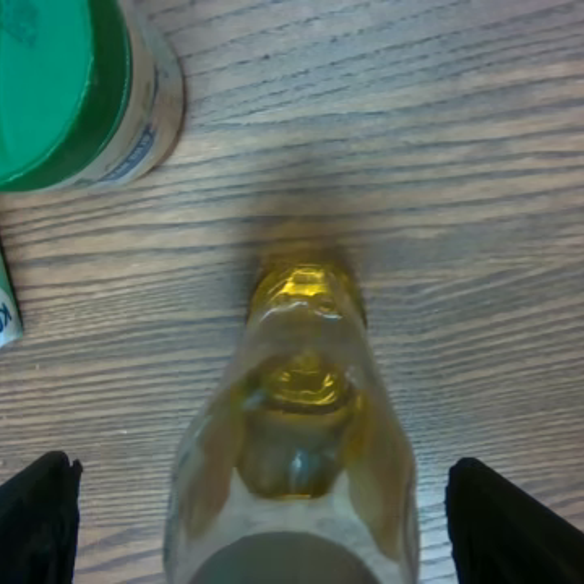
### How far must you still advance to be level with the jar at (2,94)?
5.1 centimetres ahead.

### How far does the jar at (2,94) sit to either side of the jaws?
From here, 6.1 centimetres left.

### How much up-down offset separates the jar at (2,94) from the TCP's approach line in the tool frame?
I'd say 6.2 centimetres up.

